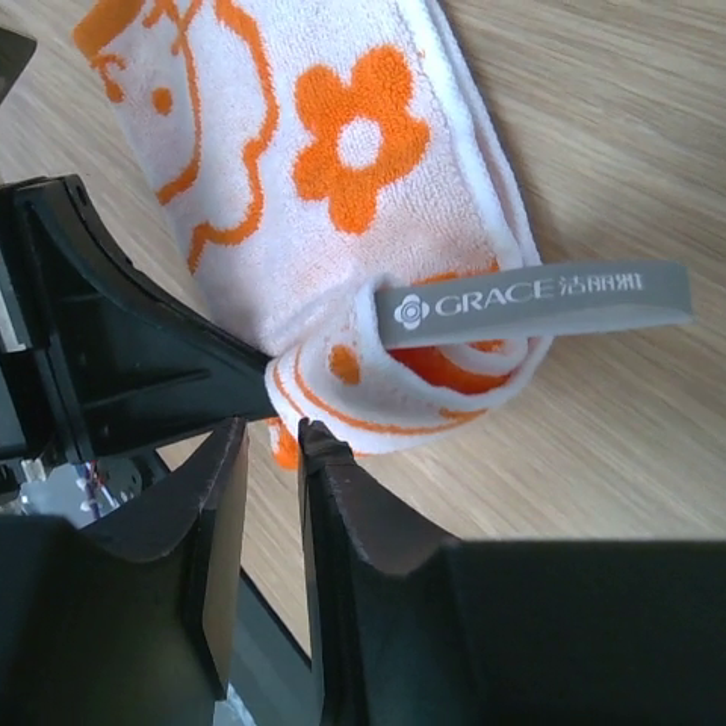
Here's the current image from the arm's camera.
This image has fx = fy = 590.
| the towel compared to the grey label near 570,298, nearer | grey label |
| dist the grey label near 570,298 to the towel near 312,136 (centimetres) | 10 |
